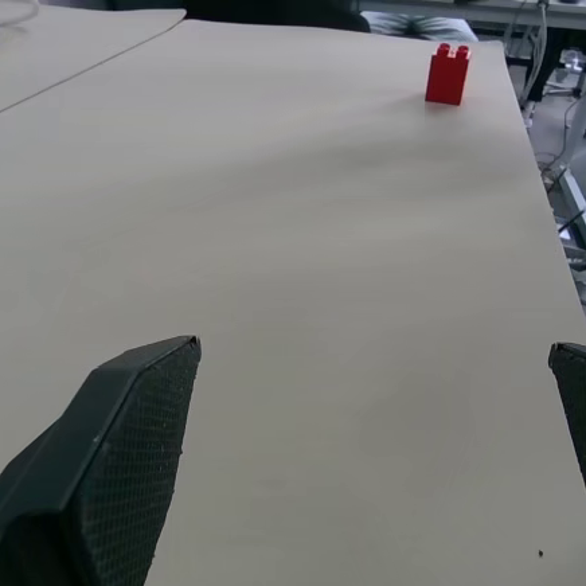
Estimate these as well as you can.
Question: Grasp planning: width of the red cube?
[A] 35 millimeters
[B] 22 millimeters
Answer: [A] 35 millimeters

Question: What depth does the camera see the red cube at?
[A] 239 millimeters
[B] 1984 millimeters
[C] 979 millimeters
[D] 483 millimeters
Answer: [D] 483 millimeters

